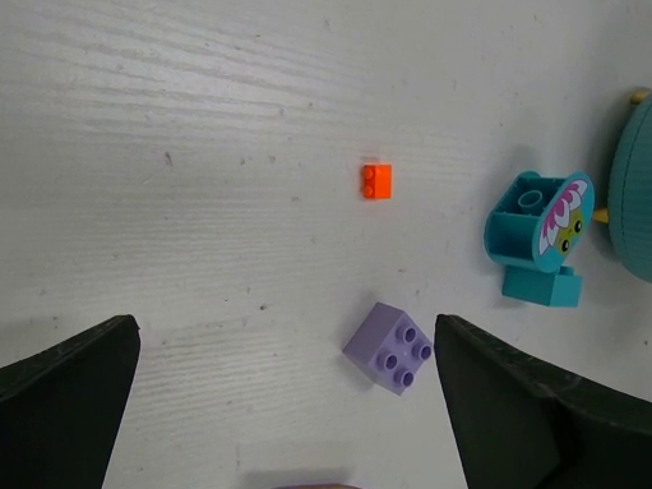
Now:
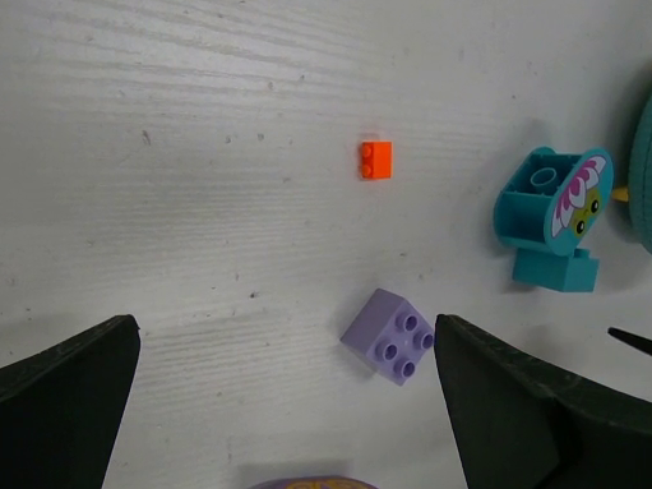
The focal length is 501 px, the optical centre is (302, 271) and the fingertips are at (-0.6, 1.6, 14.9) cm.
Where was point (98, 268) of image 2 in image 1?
[120, 280]
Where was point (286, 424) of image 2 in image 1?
[291, 432]
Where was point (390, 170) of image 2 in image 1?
[390, 191]
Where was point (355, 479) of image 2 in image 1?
[356, 487]
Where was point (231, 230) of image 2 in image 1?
[243, 245]
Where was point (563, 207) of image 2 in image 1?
[549, 227]
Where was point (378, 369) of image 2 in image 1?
[378, 379]
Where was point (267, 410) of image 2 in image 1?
[273, 419]
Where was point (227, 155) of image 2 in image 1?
[242, 175]
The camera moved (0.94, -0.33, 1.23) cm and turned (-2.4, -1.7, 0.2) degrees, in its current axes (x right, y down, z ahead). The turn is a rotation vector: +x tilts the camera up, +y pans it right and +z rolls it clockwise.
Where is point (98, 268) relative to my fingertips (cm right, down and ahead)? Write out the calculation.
Same point in image 1: (120, 280)
Lens distortion: small
With the camera's turn undone = (120, 280) rotated by (2.4, 1.7, -0.2) degrees = (137, 260)
Parallax in x = 137 − 98 = 39 px
Pixels from centre = 137 − 302 = -165 px
Depth = (focal length × move right − pixels from centre × move ahead) / parallax = (501 × 0.94 − (-165) × 1.23) / 39 = (470.94 − (-202.95)) / 39 = 673.89 / 39 = 17.3 cm
Right of the camera = (x − centre x) × depth / focal length = (98 − 302) × 17.3 / 501 = -7.0 cm
Down from the camera = (y − centre y) × depth / focal length = (268 − 271) × 17.3 / 501 = -0.1 cm
Offset = (right, down, depth) − fingertips = (-7.0, -0.1, 17.3) − (-0.6, 1.6, 14.9) = (-6.4, -1.7, 2.4) cm
Between the fingers? no
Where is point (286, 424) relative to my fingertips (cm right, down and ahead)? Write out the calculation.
Same point in image 1: (291, 432)
Lens distortion: small
With the camera's turn undone = (291, 432) rotated by (2.4, 1.7, -0.2) degrees = (306, 409)
Parallax in x = 306 − 286 = 20 px
Pixels from centre = 306 − 302 = 4 px
Depth = (focal length × move right − pixels from centre × move ahead) / parallax = (501 × 0.94 − 4 × 1.23) / 20 = (470.94 − 4.92) / 20 = 466.02 / 20 = 23.3 cm
Right of the camera = (x − centre x) × depth / focal length = (286 − 302) × 23.3 / 501 = -0.7 cm
Down from the camera = (y − centre y) × depth / focal length = (424 − 271) × 23.3 / 501 = 7.1 cm
Offset = (right, down, depth) − fingertips = (-0.7, 7.1, 23.3) − (-0.6, 1.6, 14.9) = (-0.1, 5.5, 8.4) cm
Between the fingers? no
